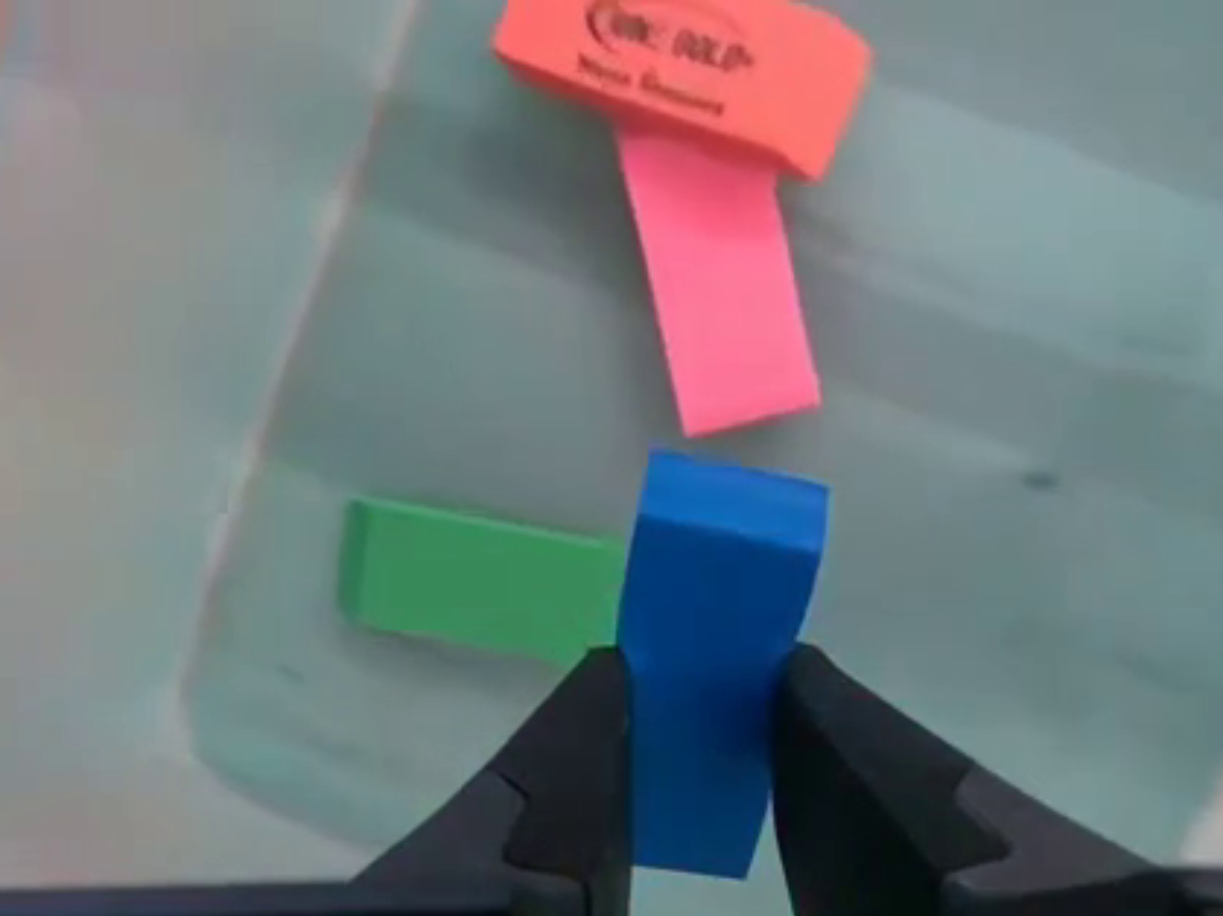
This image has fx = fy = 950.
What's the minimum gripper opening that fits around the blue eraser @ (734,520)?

Somewhere near 1.6 centimetres.

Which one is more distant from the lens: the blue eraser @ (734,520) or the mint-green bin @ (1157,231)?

The mint-green bin, I'd say.

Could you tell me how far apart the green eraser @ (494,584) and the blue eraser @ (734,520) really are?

6.5 centimetres or so.

